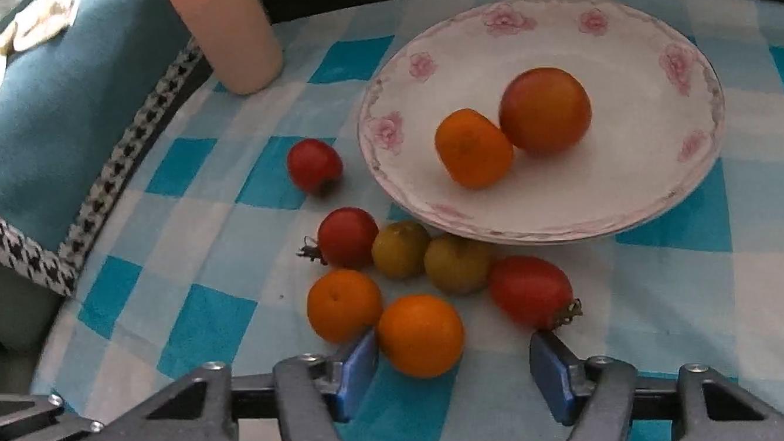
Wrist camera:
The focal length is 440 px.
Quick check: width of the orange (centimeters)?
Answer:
About 2.7cm.
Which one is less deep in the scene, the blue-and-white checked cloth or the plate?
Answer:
The blue-and-white checked cloth.
